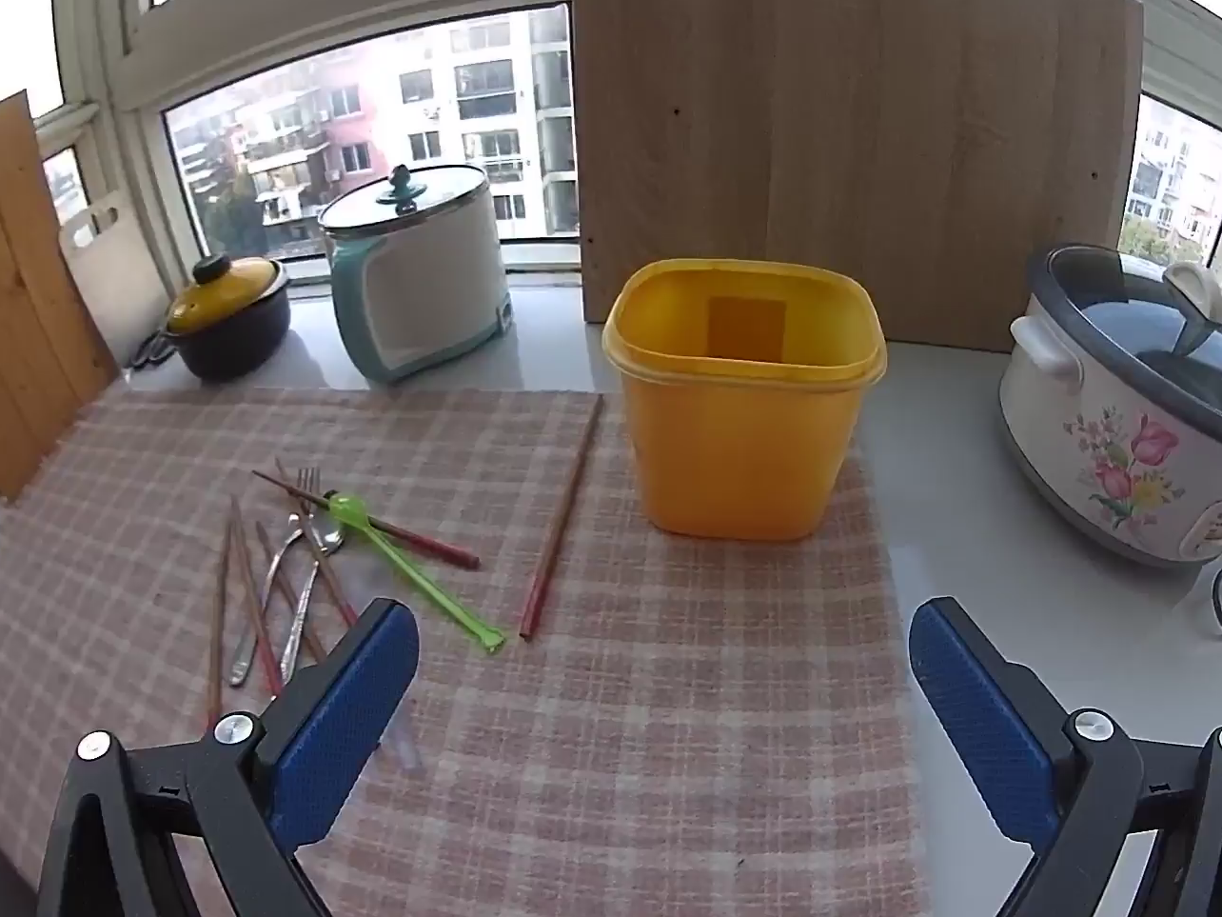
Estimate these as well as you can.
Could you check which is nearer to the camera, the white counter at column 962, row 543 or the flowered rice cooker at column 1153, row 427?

the flowered rice cooker

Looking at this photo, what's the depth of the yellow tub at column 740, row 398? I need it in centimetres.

27.6 cm

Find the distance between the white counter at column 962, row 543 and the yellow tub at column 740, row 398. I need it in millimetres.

209 mm

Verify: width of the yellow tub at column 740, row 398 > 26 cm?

no

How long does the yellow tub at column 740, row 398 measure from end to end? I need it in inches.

6.8 in

